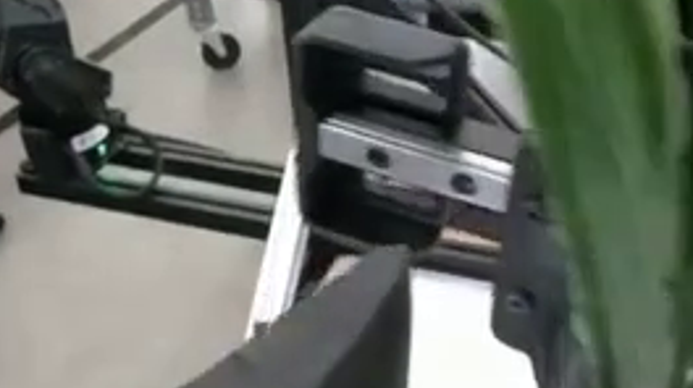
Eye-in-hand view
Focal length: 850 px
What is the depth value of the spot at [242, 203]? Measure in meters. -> Approximately 0.66 meters.
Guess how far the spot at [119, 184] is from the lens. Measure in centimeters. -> Depth: 70 centimeters.
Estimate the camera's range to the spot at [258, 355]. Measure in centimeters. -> Roughly 8 centimeters from the viewpoint.
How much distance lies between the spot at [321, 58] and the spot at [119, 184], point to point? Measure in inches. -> About 21 inches apart.
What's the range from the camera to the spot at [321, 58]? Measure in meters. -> Depth: 0.19 meters.
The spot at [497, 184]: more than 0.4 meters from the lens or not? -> No
